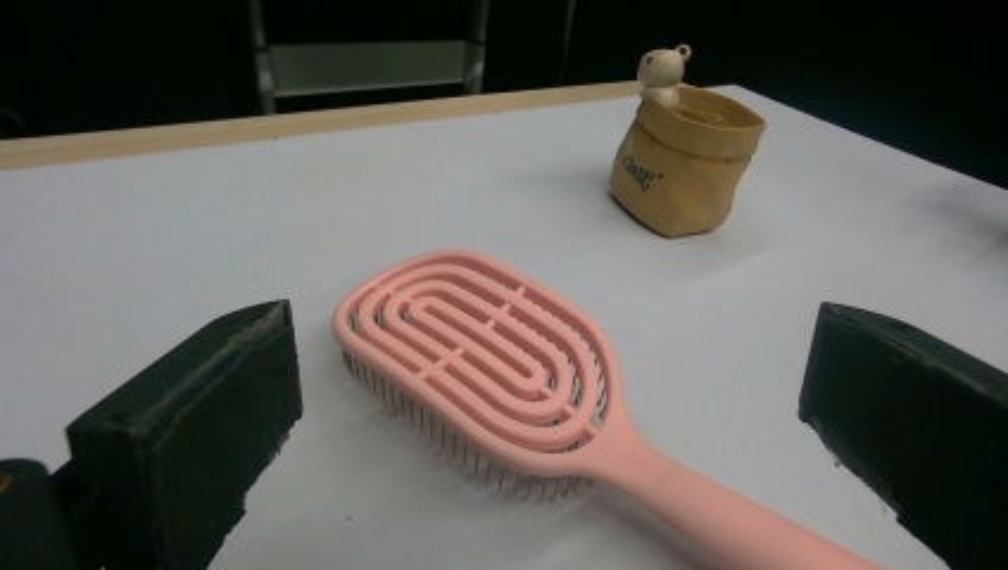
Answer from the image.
1. the depth at the pink hairbrush (cm)? Return JSON.
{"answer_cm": 19}
2. Let's figure out how wide the small tan cup is. Measure in cm. Return JSON.
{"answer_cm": 8}
3. Figure out whether the small tan cup or the brush handle is nearer the camera. Return JSON.
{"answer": "brush handle"}
